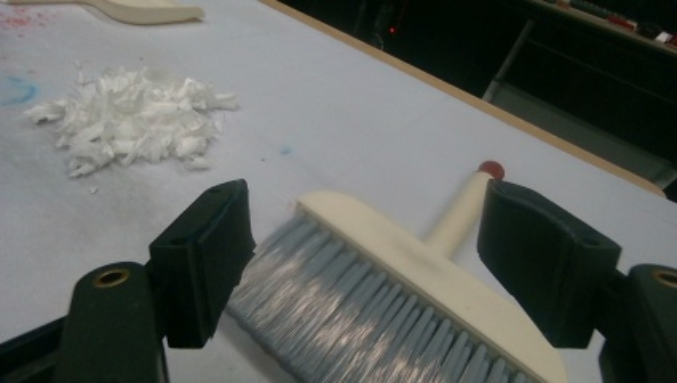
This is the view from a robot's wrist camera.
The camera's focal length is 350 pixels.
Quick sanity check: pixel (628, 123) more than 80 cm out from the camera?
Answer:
Yes.
